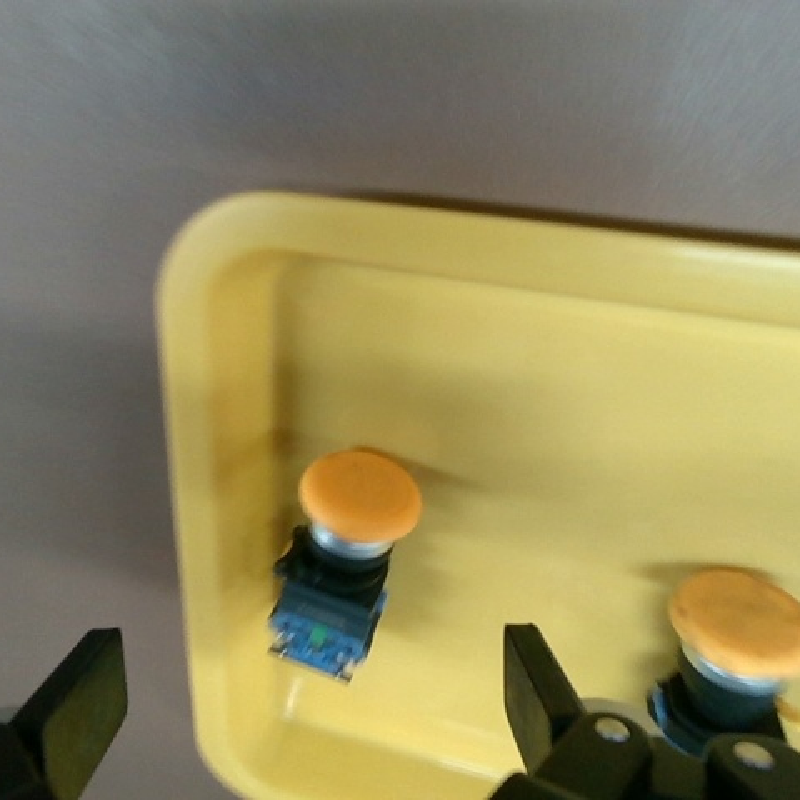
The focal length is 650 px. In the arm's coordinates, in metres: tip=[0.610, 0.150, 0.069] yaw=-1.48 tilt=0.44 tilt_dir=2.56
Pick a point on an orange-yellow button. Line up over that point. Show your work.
Orange-yellow button: at (355, 492)
Where the gripper would land: (362, 531)
Error right in the picture ≈ -0.005 m
Error up in the picture ≈ 0.007 m
Picture right, in the arm's axes = (cos(yaw), sin(yaw)) = (cos(-1.48), sin(-1.48)) = (0.091, -0.996)
Picture up, in the arm's axes = (-sin(yaw), cos(yaw)) = (0.996, 0.091)
Move = error right × picture right + error up × picture up = -0.005 × (0.091, -0.996) + 0.007 × (0.996, 0.091) = (0.007, 0.006) m
Target = tip + move = (0.610, 0.150) + (0.007, 0.006) = (0.617, 0.156) m
Distance to move = √(0.007² + 0.006²) = 0.009 m
Lined up already (within 0.02 m)? 0.009 < 0.02, so yes
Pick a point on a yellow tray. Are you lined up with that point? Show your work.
Yellow tray: at (617, 412)
Where the gripper would land: (362, 531)
Error right in the picture ≈ 0.072 m
Error up in the picture ≈ 0.037 m
Picture right, in the arm's axes = (cos(yaw), sin(yaw)) = (cos(-1.48), sin(-1.48)) = (0.091, -0.996)
Picture up, in the arm's axes = (-sin(yaw), cos(yaw)) = (0.996, 0.091)
Move = error right × picture right + error up × picture up = 0.072 × (0.091, -0.996) + 0.037 × (0.996, 0.091) = (0.043, -0.068) m
Target = tip + move = (0.610, 0.150) + (0.043, -0.068) = (0.653, 0.082) m
Distance to move = √(0.043² + (-0.068)²) = 0.080 m
Lined up (within 0.02 m)? 0.080 ≥ 0.02, so no
